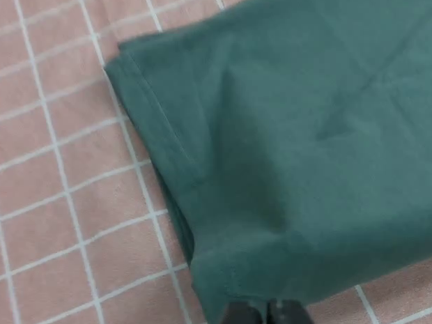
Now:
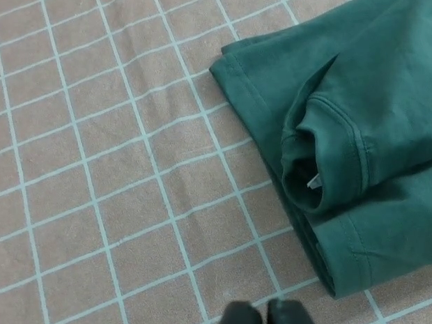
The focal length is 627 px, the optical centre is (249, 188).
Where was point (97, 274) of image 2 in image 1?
[71, 273]
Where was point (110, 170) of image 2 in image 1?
[84, 156]
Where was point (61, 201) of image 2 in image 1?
[32, 191]
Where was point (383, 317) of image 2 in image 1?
out of view
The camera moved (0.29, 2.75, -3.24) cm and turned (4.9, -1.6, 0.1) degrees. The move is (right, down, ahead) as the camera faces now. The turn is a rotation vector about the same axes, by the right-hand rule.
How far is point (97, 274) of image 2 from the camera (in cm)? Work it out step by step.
Same point in image 1: (71, 273)
Lens distortion: small
Without the rotation = (71, 273) rotated by (-4.9, 1.6, -0.1) degrees = (87, 328)
Disparity in y = 328 - 274 = 54 px
Pixels from centre = 328 - 188 = 140 px
Depth = (focal length * move down - pixels from centre * move ahead) / disparity = (627 * 2.75 - 140 * (-3.24)) / 54 = (1724.25 - (-453.6)) / 54 = 2177.85 / 54 = 40.3 cm
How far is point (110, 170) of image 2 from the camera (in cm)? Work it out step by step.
Same point in image 1: (84, 156)
Lens distortion: small
Without the rotation = (84, 156) rotated by (-4.9, 1.6, -0.1) degrees = (103, 210)
Disparity in y = 210 - 170 = 40 px
Pixels from centre = 210 - 188 = 22 px
Depth = (focal length * move down - pixels from centre * move ahead) / disparity = (627 * 2.75 - 22 * (-3.24)) / 40 = (1724.25 - (-71.28)) / 40 = 1795.53 / 40 = 44.9 cm
